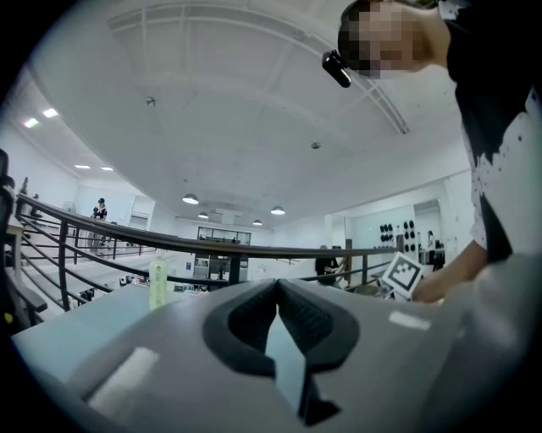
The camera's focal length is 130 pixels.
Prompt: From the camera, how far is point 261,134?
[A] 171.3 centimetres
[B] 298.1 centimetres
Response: B

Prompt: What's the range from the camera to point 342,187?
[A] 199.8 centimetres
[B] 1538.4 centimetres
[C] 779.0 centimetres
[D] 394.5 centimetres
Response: D

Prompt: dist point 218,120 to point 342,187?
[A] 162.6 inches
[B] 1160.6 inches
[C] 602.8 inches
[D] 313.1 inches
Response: A

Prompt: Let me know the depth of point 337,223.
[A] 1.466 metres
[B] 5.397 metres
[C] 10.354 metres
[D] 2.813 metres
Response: B

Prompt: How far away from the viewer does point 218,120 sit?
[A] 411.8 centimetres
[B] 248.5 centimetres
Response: B

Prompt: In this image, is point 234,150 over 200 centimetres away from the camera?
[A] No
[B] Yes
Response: B

